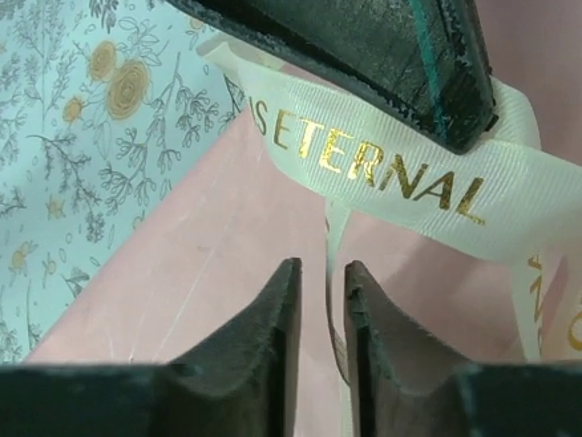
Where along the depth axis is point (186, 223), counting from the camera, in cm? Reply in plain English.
The distance from the camera to point (186, 223) is 21.9 centimetres.

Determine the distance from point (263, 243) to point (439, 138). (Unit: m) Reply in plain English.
A straight line from point (263, 243) to point (439, 138) would be 0.102 metres long.

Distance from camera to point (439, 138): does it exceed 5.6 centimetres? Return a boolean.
true

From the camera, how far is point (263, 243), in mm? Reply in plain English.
The camera sees point (263, 243) at a depth of 197 millimetres.

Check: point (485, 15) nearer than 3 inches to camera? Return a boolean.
false

